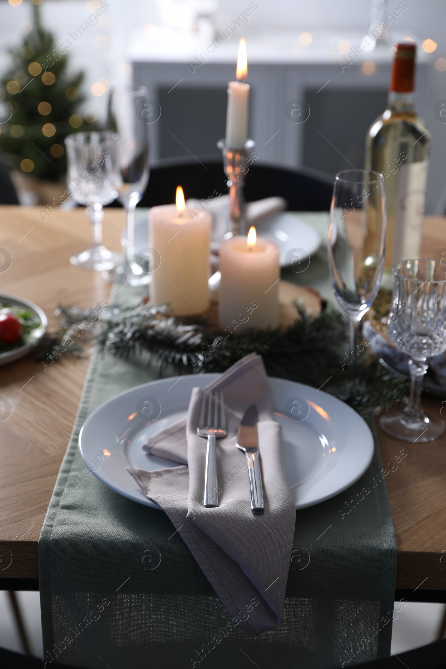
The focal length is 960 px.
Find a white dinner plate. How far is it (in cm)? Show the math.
Position in the image: (303, 440)
Edges: (81, 430), (371, 442)
Apparent size = sqrt((371 - 81)^2 + (442 - 430)^2) = 290 px
Physical size: about 27.0 cm
Distance from the camera = focal length * physical size / apparent size = 960 * 27.0 / 290 = 89.4 cm
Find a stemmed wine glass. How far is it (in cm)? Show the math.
Position in the image: (130, 169)
Edges: (130, 90), (130, 284)
Apparent size = 284 - 90 = 194 px
Physical size: about 24.7 cm
Distance from the camera = focal length * physical size / apparent size = 960 * 24.7 / 194 = 122.2 cm
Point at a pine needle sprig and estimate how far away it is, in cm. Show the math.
Position in the image: (222, 350)
Edges: (59, 315), (406, 382)
Apparent size = sqrt((406 - 59)^2 + (382 - 315)^2) = 353 px
Physical size: about 37.9 cm
Distance from the camera = focal length * physical size / apparent size = 960 * 37.9 / 353 = 103.1 cm
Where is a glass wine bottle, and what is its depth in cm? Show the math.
Position in the image: (400, 161)
Edges: (390, 288), (400, 45)
Apparent size = sqrt((400 - 390)^2 + (288 - 45)^2) = 243 px
Physical size: about 28.2 cm
Distance from the camera = focal length * physical size / apparent size = 960 * 28.2 / 243 = 111.4 cm
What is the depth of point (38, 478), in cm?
86.7
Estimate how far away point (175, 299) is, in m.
1.098
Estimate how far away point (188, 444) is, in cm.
86.3
